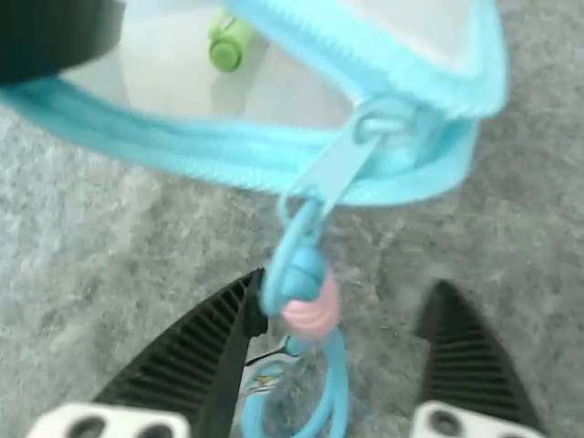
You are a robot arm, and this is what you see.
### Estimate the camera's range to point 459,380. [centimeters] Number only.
8.5

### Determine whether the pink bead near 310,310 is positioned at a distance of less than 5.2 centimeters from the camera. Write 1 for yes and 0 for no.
0

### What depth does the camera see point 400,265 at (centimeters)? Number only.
19.4

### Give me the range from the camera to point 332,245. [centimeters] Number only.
20.1

